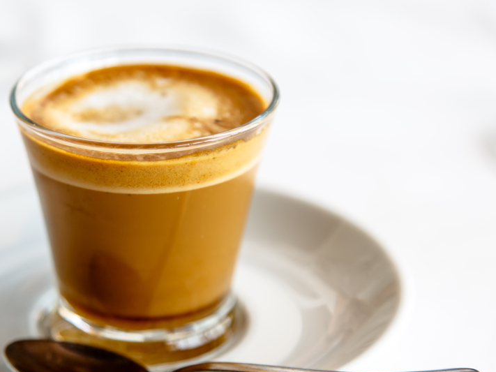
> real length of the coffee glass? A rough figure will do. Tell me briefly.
Somewhere around 9 cm.
